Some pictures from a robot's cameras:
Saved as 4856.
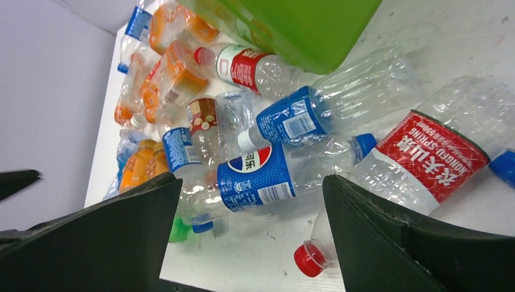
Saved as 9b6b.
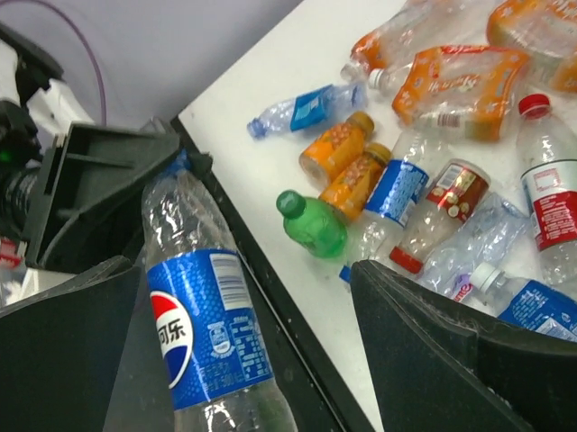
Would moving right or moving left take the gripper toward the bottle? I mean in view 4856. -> right
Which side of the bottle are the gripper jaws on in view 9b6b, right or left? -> left
